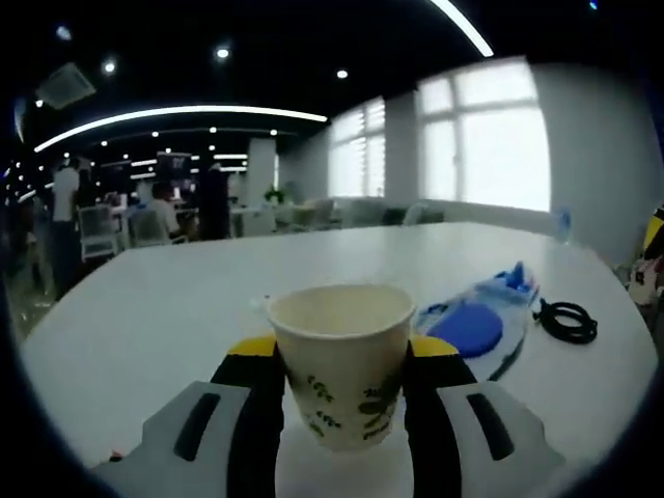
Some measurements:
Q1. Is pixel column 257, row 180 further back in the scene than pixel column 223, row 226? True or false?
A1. True

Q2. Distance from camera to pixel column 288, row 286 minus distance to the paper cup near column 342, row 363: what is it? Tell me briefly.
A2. Pixel column 288, row 286 sits 0.29 m further back.

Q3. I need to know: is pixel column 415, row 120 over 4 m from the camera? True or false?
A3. False

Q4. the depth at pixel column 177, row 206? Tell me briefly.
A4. Depth: 2.35 m.

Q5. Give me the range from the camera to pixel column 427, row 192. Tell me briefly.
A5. Maybe 2.62 m.

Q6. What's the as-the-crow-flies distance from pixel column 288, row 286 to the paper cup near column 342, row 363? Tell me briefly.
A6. It comes to 0.31 m.

